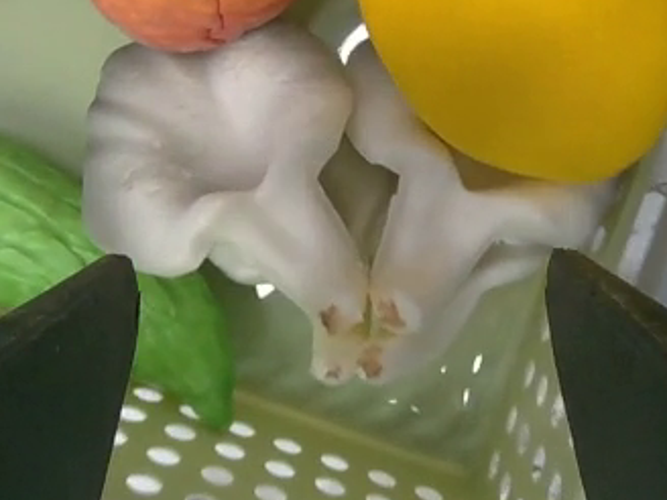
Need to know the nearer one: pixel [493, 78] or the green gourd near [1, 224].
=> Pixel [493, 78].
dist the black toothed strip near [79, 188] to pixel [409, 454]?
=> Not in view.
